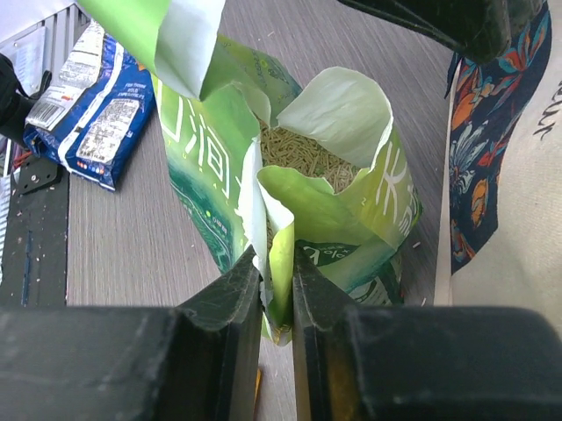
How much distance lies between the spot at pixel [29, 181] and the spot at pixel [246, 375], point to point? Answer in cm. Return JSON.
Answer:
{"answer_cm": 55.1}
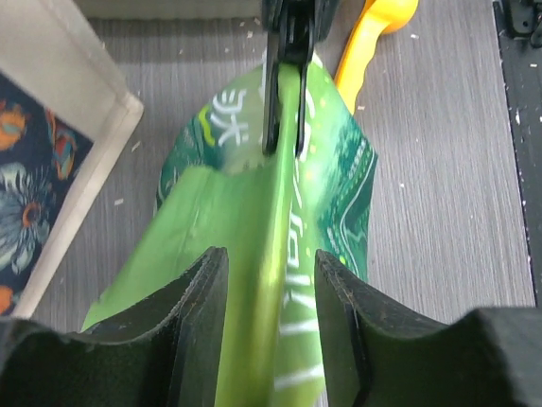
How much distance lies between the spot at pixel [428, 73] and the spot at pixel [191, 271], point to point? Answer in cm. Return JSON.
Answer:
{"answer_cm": 35.8}
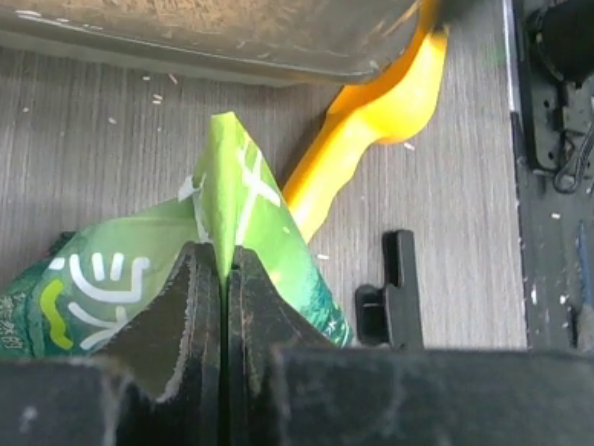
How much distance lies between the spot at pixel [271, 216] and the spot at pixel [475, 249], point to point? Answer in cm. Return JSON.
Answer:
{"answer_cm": 28.2}
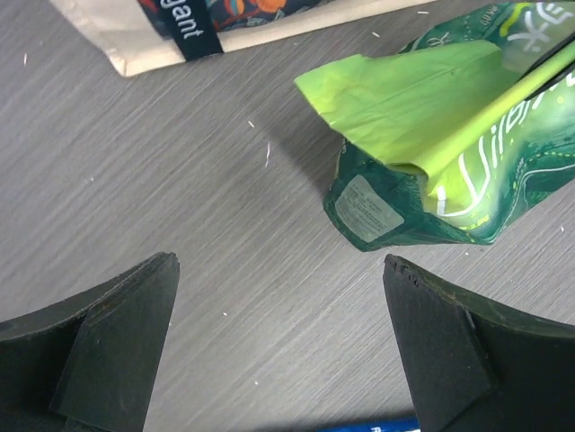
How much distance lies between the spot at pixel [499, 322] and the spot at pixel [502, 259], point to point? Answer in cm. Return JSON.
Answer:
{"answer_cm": 30.9}
